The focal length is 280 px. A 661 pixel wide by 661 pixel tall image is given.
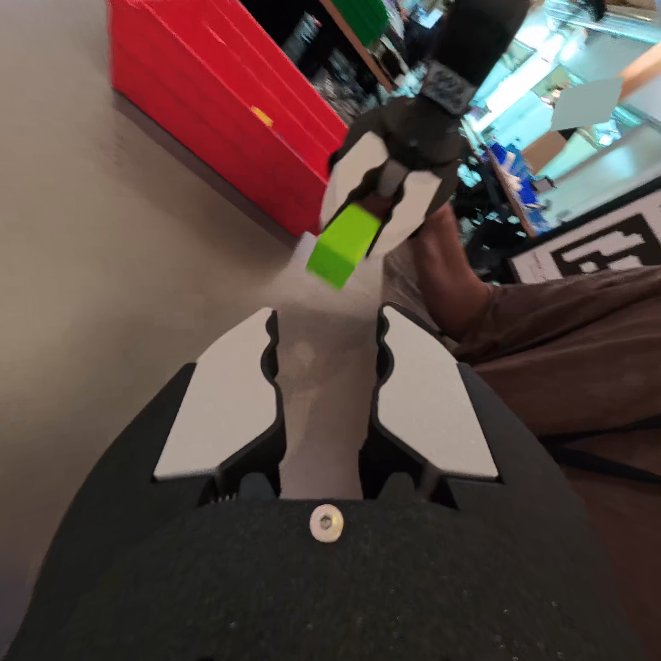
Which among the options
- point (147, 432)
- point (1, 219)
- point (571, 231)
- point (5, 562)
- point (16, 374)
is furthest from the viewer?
point (571, 231)

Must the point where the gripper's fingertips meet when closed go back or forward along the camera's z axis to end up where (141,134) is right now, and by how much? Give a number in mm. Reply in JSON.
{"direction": "forward", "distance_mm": 173}

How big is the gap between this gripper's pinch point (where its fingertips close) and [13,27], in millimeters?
430

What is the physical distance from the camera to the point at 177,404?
76 millimetres

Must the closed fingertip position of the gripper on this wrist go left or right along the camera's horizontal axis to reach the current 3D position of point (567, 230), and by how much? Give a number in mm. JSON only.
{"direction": "right", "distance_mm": 524}

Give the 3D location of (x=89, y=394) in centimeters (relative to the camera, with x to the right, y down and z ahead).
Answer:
(-17.3, 4.6, 19.9)

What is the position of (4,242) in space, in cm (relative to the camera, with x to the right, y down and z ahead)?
(-23.6, -6.4, 20.1)

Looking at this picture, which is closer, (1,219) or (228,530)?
(228,530)

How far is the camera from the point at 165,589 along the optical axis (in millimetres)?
42

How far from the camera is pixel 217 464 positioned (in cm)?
6.2

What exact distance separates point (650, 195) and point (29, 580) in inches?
37.25

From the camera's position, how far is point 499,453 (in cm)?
6.5

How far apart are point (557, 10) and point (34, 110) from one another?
7330 mm

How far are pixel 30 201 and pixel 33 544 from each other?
24.4cm

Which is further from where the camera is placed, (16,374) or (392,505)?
(16,374)

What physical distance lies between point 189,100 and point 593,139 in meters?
6.187

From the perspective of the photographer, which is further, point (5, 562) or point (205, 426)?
point (5, 562)

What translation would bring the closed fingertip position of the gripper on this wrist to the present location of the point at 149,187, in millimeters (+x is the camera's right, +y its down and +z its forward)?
(-192, -144, 154)

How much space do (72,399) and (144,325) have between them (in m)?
0.073

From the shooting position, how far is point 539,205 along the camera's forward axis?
2.470 meters

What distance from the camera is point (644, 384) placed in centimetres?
25.1

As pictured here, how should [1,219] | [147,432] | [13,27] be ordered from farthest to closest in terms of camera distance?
[13,27]
[1,219]
[147,432]

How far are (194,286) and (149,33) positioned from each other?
9.38 inches

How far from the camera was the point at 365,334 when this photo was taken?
0.450 meters

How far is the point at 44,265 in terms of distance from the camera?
21.1 cm

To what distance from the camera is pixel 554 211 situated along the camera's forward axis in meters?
4.246

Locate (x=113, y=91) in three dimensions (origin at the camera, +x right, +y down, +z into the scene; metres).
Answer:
(-0.244, -0.269, 0.312)
